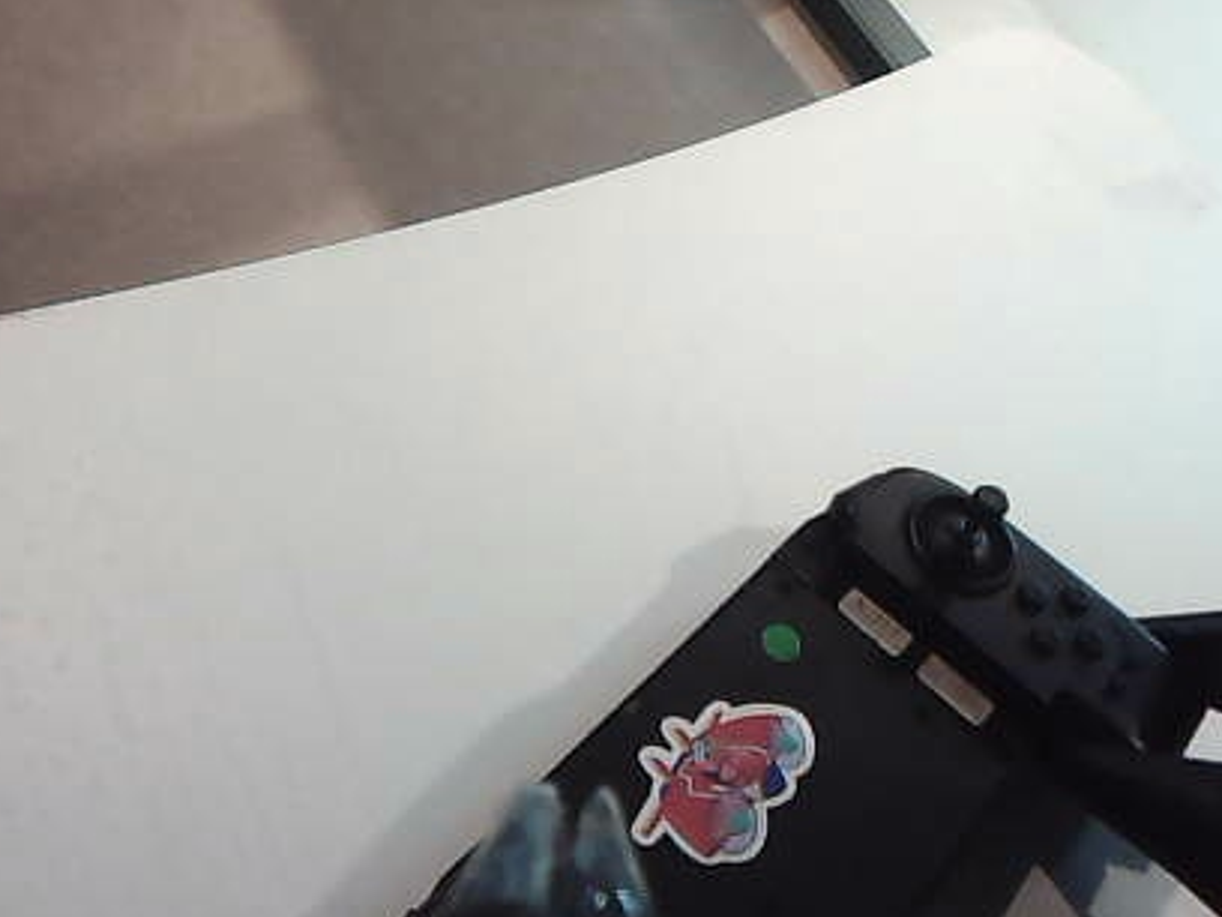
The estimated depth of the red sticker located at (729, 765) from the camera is 0.317 m.
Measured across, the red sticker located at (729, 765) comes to 0.035 m.
